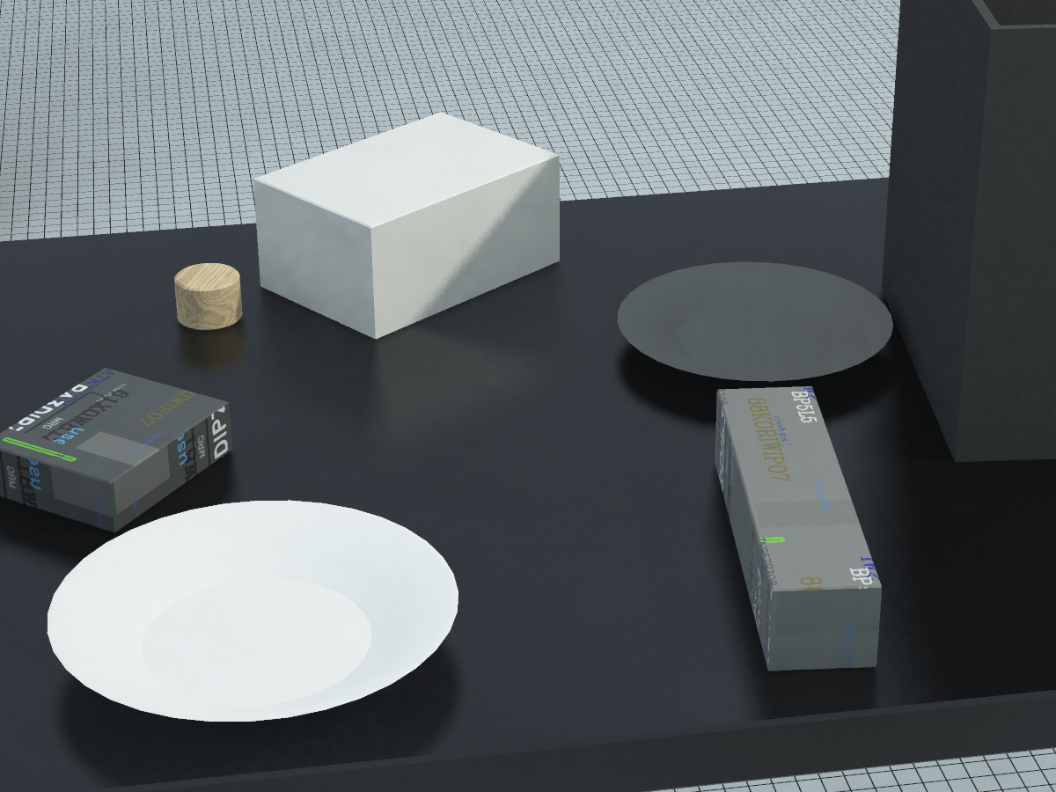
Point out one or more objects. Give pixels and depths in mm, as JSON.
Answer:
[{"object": "plate", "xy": [755, 321], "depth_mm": 1301}]

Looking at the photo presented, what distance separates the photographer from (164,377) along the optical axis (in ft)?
4.123

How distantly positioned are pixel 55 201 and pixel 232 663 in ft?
7.850

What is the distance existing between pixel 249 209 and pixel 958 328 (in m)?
2.223

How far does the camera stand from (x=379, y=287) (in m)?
1.283

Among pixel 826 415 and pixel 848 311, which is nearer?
pixel 826 415

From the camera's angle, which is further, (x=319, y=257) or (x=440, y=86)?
(x=440, y=86)

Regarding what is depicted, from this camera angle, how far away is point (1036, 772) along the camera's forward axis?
214.0 cm

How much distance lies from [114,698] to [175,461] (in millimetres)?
207

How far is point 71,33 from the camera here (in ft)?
12.946

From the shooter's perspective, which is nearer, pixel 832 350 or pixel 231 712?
pixel 231 712

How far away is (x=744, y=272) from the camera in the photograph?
52.61 inches

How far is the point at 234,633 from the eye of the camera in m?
1.033

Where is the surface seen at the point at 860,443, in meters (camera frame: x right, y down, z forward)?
(0.164, 0.023, 1.187)

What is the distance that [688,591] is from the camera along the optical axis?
106.7 cm

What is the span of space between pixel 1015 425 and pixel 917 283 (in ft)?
0.384

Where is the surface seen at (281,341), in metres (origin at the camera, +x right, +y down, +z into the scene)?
(-0.133, -0.030, 1.294)

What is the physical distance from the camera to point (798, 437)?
110.7 centimetres
